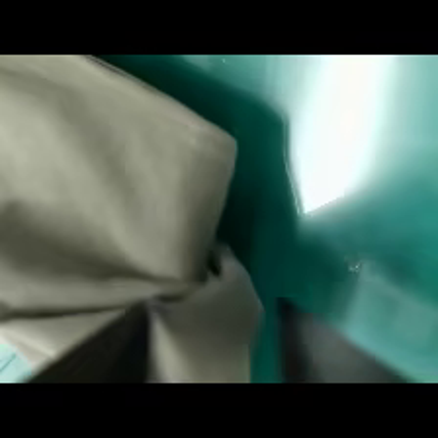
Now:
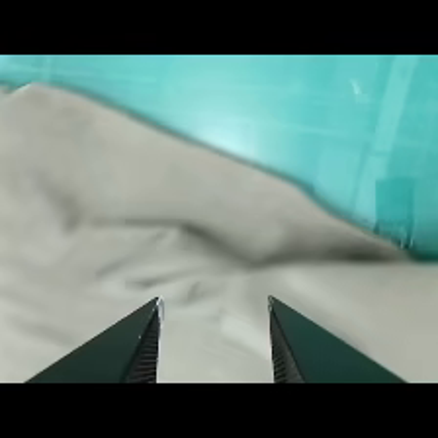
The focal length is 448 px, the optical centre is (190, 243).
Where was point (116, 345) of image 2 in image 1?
on the gripper
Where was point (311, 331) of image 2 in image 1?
on the gripper
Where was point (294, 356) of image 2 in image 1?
on the gripper
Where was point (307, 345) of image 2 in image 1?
on the gripper
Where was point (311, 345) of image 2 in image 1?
on the gripper
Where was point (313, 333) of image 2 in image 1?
on the gripper
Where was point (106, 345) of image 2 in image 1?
on the gripper
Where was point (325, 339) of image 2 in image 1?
on the gripper
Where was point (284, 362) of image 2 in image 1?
on the gripper
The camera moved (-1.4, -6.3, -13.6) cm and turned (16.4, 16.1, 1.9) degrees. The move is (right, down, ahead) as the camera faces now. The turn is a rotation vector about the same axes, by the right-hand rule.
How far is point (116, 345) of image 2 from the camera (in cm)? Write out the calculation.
In image 1: it moves with the camera, so can't triangulate
Depth: about 12.5 cm
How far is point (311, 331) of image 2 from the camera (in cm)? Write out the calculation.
In image 1: it moves with the camera, so can't triangulate
Depth: about 13.1 cm
